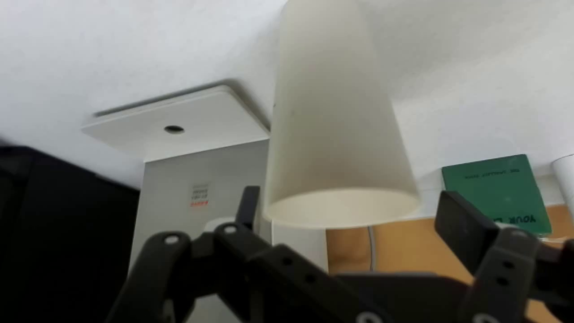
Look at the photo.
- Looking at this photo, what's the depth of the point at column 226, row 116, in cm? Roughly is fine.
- 33 cm
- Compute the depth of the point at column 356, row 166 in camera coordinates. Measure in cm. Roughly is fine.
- 15 cm
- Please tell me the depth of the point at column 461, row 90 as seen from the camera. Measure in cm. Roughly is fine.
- 34 cm
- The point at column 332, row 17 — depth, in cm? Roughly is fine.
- 21 cm
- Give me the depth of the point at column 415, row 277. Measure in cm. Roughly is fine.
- 10 cm
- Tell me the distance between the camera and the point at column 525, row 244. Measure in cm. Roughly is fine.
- 11 cm
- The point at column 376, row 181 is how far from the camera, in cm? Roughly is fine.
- 15 cm
